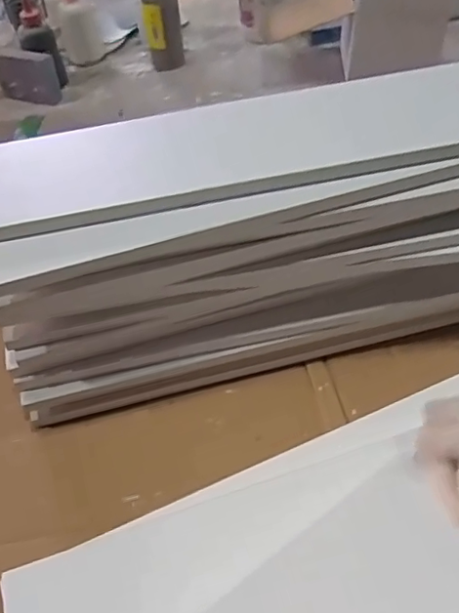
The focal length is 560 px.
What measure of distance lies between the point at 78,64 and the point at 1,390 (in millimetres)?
713

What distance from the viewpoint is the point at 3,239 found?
0.42 meters

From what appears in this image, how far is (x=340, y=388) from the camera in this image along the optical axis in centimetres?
50.2

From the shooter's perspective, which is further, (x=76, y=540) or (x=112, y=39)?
(x=112, y=39)

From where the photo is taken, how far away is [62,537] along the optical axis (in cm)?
41.7

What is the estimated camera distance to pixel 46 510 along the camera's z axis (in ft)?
1.42

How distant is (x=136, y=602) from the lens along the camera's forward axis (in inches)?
14.99

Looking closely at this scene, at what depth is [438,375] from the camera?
1.646 ft

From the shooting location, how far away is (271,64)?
96.1 centimetres

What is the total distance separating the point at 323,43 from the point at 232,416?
78.9 centimetres

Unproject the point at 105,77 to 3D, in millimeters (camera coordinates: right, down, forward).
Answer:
(-214, -394, 986)

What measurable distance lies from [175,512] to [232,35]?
0.91 meters

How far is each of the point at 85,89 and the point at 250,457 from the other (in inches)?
29.58

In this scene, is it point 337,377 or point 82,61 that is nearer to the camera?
point 337,377

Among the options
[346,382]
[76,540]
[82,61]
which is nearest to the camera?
[76,540]

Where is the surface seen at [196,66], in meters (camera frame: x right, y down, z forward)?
(-0.056, -0.406, 0.979)

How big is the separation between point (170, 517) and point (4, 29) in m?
1.03

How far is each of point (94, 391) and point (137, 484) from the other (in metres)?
0.09

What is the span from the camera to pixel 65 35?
1.02m

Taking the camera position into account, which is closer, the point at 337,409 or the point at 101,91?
the point at 337,409

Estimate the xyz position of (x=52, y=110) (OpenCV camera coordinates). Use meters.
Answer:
(-0.285, -0.314, 0.913)

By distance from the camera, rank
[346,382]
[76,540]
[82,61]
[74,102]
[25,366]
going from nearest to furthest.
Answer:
1. [76,540]
2. [25,366]
3. [346,382]
4. [74,102]
5. [82,61]

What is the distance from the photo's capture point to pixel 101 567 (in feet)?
1.28
